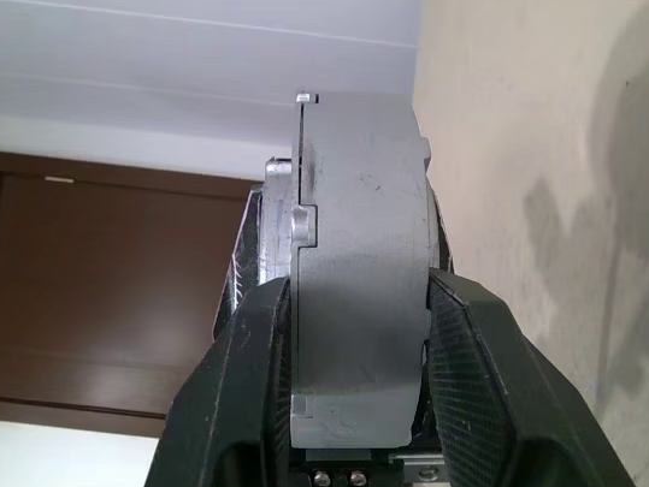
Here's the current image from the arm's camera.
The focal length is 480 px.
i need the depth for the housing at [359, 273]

9.0 cm

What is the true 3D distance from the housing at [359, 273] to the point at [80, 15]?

102.3 cm

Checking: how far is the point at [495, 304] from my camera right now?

7.8 cm

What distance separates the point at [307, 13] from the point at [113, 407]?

106.1 cm

